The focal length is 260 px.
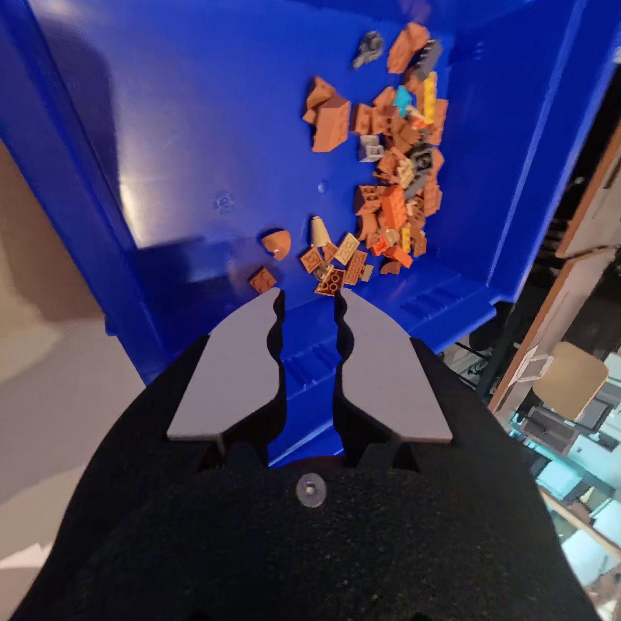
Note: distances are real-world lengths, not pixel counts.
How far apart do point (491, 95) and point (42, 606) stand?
1.045 ft

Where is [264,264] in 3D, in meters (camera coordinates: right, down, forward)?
(-0.034, -0.034, 0.195)

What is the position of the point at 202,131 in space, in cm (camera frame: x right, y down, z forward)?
(-5.8, -9.6, 14.0)

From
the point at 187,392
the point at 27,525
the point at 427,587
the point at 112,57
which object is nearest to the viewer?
the point at 427,587

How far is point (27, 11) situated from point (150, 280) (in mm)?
111

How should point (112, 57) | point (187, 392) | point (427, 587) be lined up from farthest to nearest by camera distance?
point (112, 57)
point (187, 392)
point (427, 587)

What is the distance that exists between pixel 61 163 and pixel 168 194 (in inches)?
2.41

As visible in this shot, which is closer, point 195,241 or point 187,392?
point 187,392

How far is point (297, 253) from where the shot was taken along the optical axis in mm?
206

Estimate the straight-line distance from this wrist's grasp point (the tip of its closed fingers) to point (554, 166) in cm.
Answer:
20.6

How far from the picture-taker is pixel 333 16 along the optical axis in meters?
0.15

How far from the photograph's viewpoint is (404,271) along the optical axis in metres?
0.27

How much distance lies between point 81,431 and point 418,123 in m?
0.33

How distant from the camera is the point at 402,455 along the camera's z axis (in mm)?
64

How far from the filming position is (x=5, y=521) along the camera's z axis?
6.76 inches

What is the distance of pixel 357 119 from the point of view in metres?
0.18

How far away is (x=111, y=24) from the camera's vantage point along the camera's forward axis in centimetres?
10.8

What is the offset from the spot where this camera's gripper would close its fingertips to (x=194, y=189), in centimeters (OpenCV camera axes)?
(-6.6, -6.0, 0.5)

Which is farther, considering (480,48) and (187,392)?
(480,48)

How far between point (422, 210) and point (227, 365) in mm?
241

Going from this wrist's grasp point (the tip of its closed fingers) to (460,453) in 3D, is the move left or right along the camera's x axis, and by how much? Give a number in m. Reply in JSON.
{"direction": "right", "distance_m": 0.035}

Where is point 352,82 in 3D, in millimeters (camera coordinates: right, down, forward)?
(28, -152, 174)

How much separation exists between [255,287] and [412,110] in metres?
0.18

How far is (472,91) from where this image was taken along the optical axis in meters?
0.21

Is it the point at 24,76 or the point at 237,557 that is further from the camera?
the point at 24,76

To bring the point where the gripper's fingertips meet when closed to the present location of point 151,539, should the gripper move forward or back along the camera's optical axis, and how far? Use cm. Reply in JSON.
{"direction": "back", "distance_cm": 10.1}

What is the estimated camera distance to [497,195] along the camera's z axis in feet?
0.72
